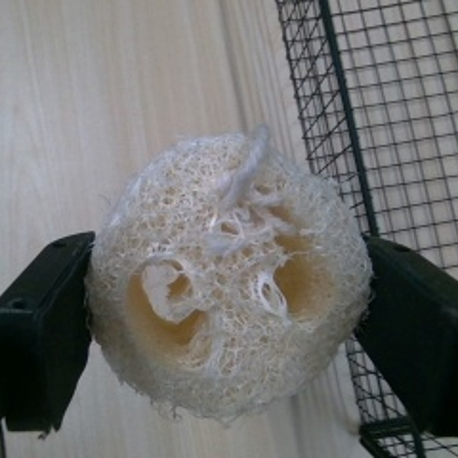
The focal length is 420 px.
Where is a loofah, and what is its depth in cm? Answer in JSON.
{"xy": [229, 273], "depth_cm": 7.3}
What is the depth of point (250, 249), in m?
0.074
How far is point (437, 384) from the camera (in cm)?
6.7
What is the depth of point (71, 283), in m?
0.078
